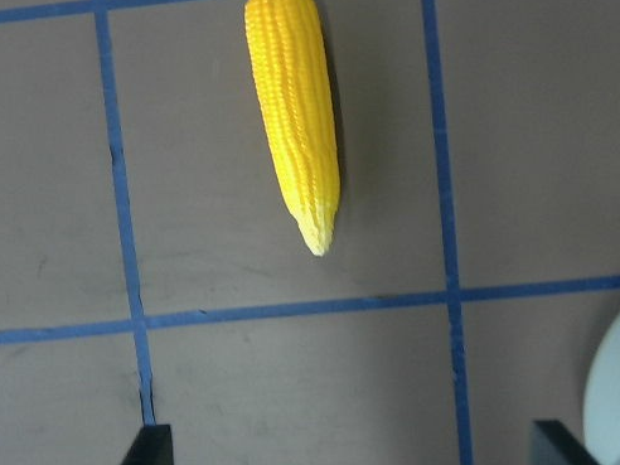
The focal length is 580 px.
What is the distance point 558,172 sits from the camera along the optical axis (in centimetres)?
42.7

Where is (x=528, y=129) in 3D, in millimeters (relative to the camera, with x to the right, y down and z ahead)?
(159, -75, 425)

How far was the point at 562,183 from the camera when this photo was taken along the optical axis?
428 mm

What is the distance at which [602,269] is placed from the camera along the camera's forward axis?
0.432 metres

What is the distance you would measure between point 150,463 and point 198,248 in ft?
1.057

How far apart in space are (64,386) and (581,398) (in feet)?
1.300

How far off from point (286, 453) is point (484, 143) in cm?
27.9

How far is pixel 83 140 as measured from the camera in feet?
1.434

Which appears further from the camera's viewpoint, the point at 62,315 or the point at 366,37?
the point at 62,315

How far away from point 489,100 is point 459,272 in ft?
0.422

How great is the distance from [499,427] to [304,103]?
28.3cm

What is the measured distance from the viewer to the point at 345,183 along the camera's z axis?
43.4 centimetres

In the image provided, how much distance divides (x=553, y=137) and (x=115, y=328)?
1.177ft

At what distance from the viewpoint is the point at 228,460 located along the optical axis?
457 millimetres

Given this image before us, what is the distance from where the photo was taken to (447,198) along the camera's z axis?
0.432 metres

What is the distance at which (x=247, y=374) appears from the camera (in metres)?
0.450

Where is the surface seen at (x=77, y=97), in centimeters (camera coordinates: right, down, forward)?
(-17.5, -10.1, 43.4)

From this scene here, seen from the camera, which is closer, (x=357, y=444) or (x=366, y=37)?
(x=366, y=37)

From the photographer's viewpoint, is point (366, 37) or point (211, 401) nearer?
point (366, 37)

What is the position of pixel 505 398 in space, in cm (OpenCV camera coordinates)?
(14.8, 12.6, 44.4)

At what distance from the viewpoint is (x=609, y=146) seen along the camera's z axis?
1.392 feet
